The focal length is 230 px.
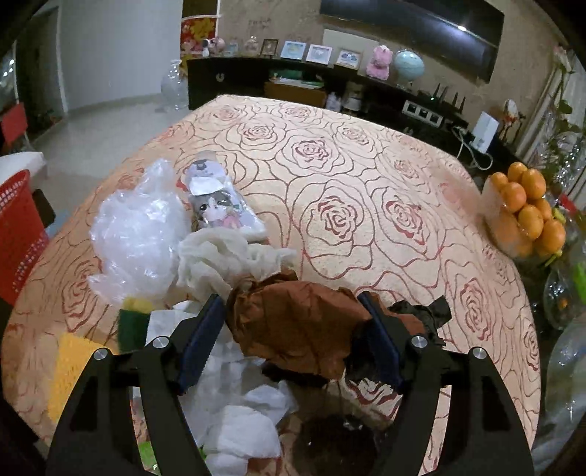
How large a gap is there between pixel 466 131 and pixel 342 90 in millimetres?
806

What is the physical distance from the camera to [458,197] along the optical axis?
32.8 cm

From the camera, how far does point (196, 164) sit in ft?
0.616

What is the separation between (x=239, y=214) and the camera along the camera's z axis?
18.2 cm

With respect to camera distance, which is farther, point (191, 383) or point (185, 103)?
point (185, 103)

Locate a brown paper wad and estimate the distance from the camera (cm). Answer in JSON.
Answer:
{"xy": [299, 323], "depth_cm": 9.8}

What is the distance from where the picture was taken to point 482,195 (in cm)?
29.4

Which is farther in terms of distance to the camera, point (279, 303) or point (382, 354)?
point (279, 303)

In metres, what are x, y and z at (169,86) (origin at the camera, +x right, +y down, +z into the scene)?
(-0.955, -1.191, 1.290)

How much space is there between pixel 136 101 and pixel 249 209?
2.534 metres

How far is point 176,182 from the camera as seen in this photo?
0.241 meters

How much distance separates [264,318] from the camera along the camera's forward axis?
101 mm

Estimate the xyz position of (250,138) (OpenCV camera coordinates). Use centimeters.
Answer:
(-6.6, -15.8, 33.4)

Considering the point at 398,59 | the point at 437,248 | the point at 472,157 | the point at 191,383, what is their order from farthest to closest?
the point at 472,157
the point at 398,59
the point at 437,248
the point at 191,383

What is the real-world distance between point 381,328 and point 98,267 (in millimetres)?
231

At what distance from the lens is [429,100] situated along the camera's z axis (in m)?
0.920

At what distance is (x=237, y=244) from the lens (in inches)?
5.60

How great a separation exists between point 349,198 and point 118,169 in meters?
0.326
